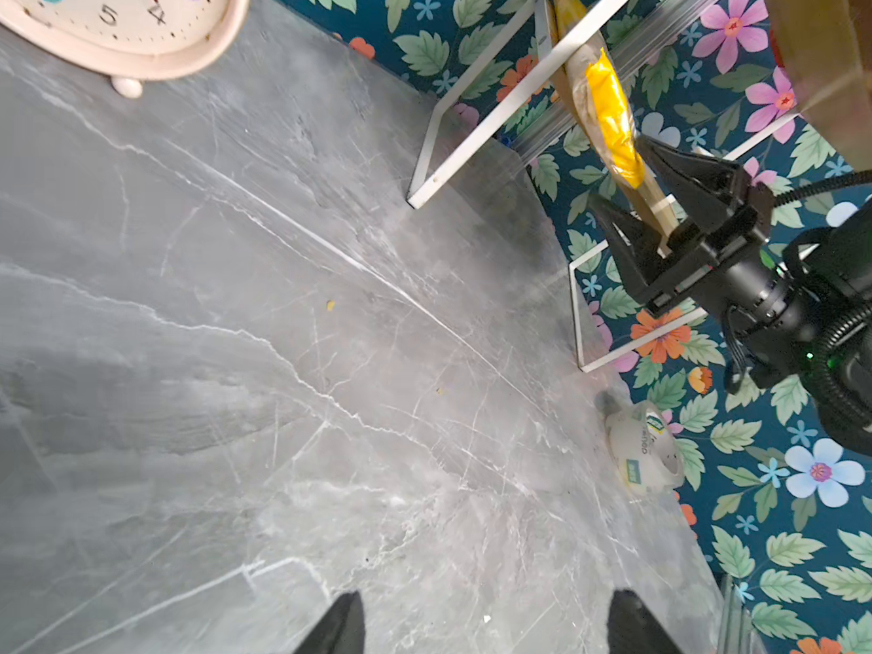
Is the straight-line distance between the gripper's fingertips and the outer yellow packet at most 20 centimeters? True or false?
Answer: false
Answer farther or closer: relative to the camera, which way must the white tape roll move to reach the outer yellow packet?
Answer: closer
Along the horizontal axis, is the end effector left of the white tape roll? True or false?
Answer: true
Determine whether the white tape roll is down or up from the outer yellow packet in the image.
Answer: down
